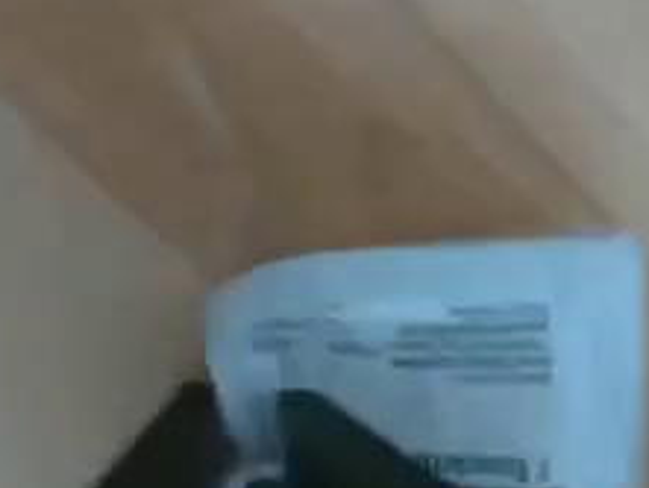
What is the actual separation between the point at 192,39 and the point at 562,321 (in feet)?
0.147

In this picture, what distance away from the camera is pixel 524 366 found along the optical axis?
3.83 inches

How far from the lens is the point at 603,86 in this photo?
0.102m

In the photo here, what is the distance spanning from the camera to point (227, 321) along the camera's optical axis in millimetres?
97

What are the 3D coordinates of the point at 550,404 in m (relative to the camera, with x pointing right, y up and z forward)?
(0.022, -0.016, 0.099)

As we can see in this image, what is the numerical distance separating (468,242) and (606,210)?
15 mm

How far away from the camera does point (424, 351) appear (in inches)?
3.76

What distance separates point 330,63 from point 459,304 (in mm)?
26

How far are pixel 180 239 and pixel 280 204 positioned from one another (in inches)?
0.42

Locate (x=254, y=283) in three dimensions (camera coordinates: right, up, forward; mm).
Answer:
(-7, -4, 97)

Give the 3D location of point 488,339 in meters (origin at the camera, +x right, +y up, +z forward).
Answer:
(0.015, -0.009, 0.096)

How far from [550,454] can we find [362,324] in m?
0.024

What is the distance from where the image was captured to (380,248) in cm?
9.8

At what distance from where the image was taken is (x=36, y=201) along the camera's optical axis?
3.54 inches

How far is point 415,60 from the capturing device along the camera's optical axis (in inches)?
3.78

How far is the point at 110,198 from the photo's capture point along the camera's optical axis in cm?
9.2

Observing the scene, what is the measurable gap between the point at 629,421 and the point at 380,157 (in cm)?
3.7

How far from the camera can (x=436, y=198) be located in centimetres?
10.1
